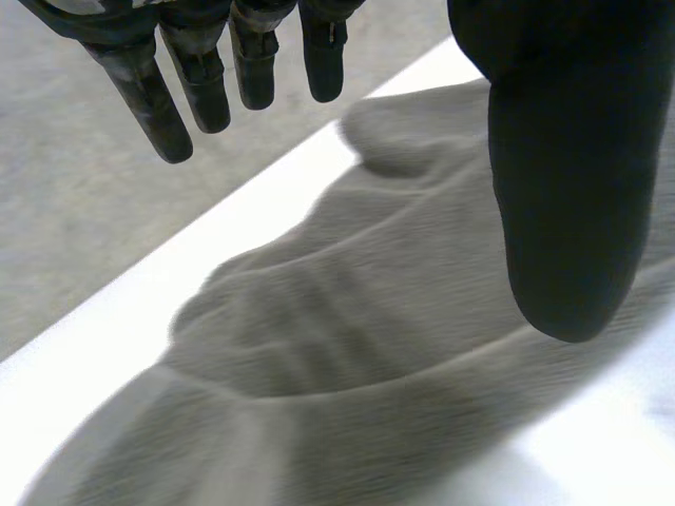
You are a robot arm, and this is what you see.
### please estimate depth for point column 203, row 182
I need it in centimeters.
69.6 cm.

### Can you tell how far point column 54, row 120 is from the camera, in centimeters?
57.0 cm.

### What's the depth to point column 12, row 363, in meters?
0.577 m.

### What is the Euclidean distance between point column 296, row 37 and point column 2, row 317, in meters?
0.640 m.

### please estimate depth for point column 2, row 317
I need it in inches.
23.2 in.

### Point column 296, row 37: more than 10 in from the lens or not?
Yes.

